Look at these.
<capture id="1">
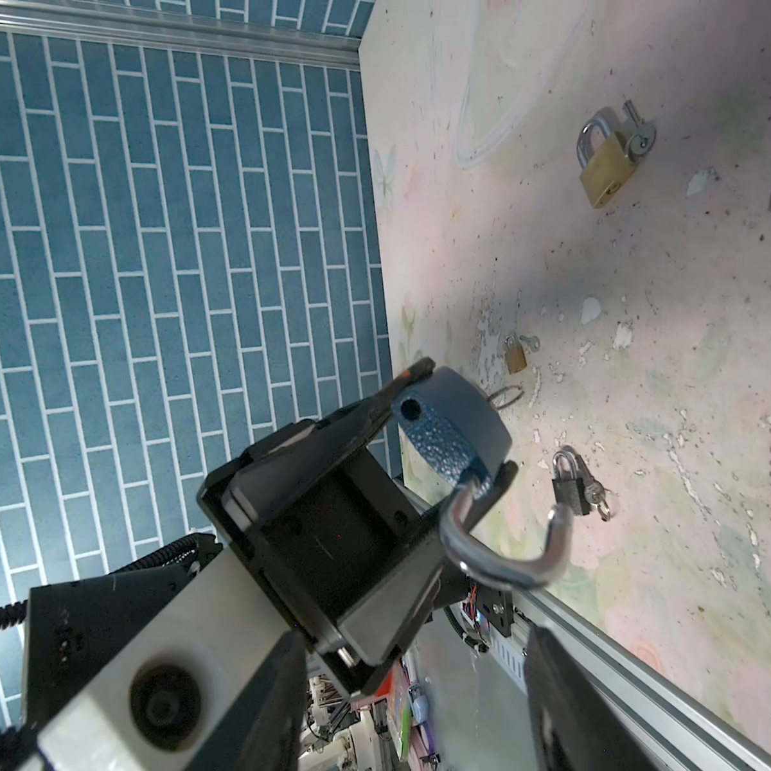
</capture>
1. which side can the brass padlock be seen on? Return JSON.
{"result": "right"}
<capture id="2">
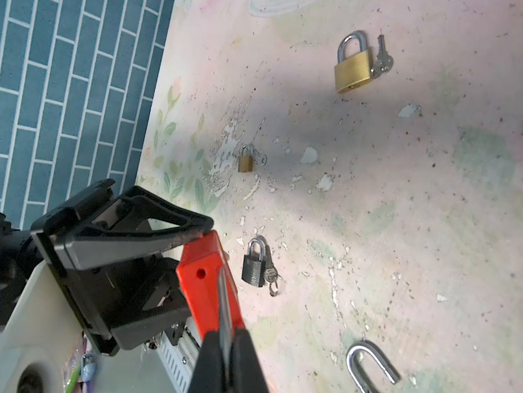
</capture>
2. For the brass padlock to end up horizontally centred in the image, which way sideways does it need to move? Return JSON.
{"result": "left"}
